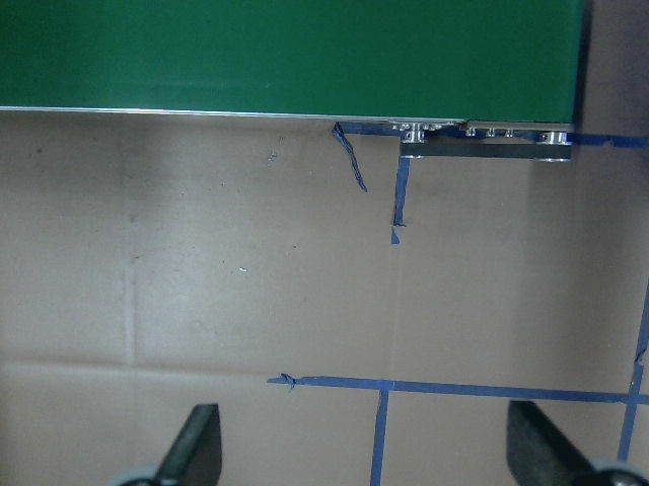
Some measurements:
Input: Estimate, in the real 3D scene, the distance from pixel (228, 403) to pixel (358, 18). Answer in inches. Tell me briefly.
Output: From pixel (228, 403) to pixel (358, 18) it is 14.2 inches.
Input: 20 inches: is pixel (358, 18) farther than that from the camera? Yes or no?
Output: no
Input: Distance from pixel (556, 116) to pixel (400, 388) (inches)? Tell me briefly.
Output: The 3D distance between pixel (400, 388) and pixel (556, 116) comes to 10.8 inches.
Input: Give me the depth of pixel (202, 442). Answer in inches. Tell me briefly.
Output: Pixel (202, 442) has a depth from the camera of 4.9 inches.
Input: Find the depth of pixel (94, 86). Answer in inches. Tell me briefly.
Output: Pixel (94, 86) sits 13.7 inches from the camera.
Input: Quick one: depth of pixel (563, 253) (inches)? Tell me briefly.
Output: From the viewpoint of this photo, pixel (563, 253) is 17.0 inches away.
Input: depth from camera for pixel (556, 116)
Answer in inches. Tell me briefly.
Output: Along the camera's viewing axis, pixel (556, 116) is 13.5 inches out.
